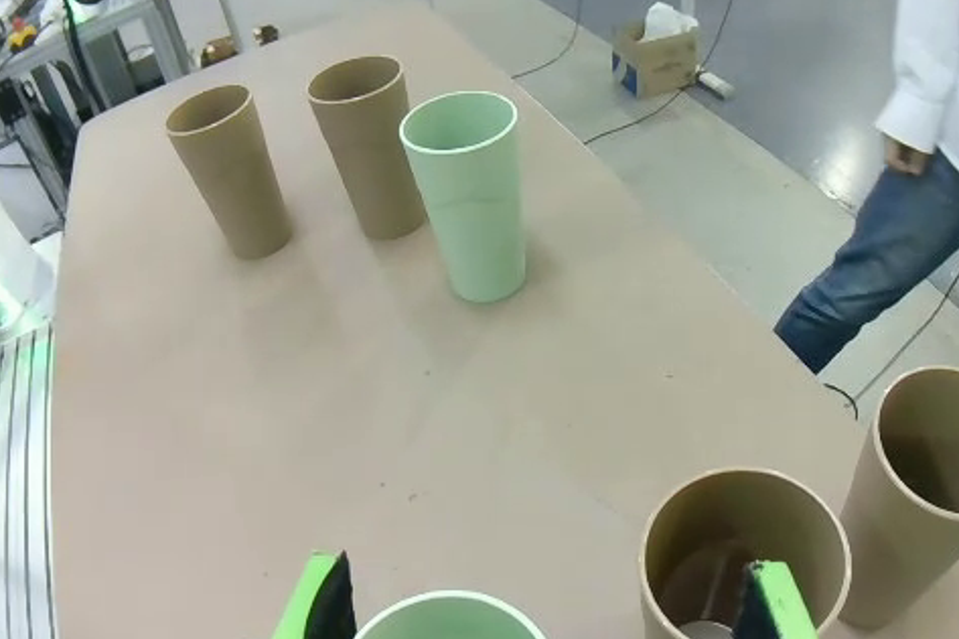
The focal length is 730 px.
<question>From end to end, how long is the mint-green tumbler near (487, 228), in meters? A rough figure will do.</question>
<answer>0.17 m</answer>
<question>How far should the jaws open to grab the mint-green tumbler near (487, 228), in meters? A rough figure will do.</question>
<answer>0.07 m</answer>
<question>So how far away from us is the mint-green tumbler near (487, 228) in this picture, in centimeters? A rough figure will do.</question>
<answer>56 cm</answer>
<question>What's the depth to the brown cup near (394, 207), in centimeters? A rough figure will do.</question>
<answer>67 cm</answer>
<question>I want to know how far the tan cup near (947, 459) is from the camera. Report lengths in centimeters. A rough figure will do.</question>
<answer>34 cm</answer>
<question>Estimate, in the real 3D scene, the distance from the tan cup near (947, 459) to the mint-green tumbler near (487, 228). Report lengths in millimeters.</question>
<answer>365 mm</answer>
